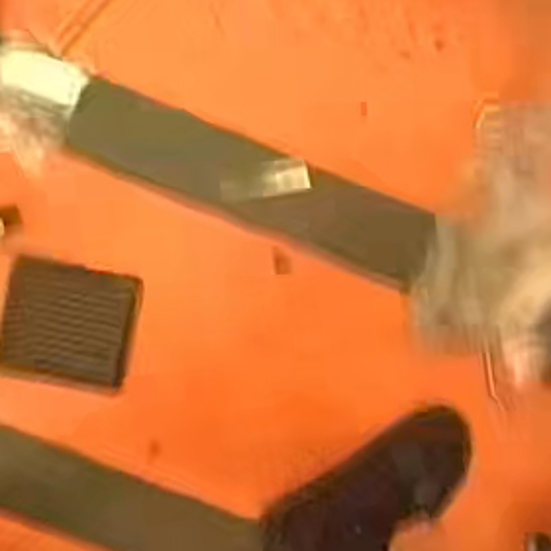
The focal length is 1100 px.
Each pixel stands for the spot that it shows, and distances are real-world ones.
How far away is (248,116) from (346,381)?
0.326 m

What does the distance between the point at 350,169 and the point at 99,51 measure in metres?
0.305

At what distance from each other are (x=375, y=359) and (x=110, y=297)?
0.311 meters

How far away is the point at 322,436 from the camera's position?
128.6 cm

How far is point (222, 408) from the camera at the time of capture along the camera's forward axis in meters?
1.289

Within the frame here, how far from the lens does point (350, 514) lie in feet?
4.231

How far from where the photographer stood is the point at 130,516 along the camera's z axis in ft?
4.324

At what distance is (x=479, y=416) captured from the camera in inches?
49.44

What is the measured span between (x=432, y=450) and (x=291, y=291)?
0.246 m

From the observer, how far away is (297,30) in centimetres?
119.3

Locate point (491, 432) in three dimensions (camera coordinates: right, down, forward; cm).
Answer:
(24.7, 17.9, 126.1)

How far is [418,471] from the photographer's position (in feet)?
4.207

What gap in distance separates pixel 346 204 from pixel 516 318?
0.747ft

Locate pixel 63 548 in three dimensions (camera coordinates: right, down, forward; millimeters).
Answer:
(-241, 310, 1306)

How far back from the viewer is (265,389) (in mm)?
1284

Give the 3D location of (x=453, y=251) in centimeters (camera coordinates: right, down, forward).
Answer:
(19.8, -2.6, 120.8)

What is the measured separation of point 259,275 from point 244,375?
0.119 m

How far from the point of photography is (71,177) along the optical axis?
1.226 meters
